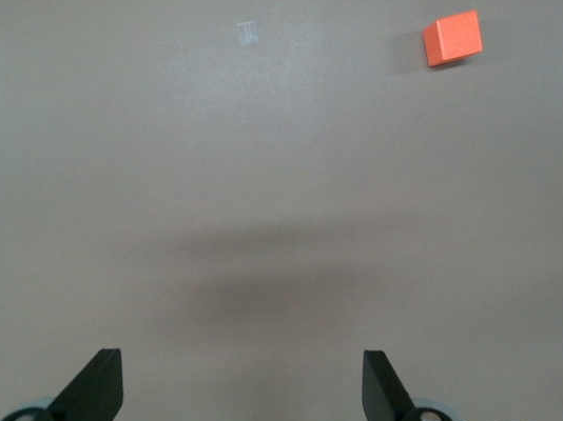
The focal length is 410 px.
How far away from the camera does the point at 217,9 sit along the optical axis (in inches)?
20.62

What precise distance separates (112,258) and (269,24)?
389 millimetres

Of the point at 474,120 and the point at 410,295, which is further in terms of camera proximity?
the point at 410,295

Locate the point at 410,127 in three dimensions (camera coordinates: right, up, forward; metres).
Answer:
(0.175, 0.112, 0.557)

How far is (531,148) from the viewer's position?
565 mm

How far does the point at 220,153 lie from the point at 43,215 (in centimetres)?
26.8

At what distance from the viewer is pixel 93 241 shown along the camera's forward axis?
57.4 cm

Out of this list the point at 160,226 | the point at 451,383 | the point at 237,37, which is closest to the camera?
the point at 237,37

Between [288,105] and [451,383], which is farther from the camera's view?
[451,383]

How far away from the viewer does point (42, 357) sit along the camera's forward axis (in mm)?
603

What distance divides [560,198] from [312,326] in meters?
0.39

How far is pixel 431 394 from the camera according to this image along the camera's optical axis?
2.055ft

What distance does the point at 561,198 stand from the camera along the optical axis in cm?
57.8

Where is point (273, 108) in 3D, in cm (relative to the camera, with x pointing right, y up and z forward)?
(-1.1, 13.7, 54.8)

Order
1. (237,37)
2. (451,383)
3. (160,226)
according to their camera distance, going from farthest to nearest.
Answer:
(451,383) → (160,226) → (237,37)

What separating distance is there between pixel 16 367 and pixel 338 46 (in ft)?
2.17

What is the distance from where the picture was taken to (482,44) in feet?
1.77

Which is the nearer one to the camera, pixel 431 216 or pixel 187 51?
pixel 187 51

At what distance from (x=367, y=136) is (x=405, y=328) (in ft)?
0.94

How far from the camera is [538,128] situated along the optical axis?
0.56m

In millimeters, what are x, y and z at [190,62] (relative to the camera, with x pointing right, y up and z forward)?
(-121, 197, 534)

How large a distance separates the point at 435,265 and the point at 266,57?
1.232 feet

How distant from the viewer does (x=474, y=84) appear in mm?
548
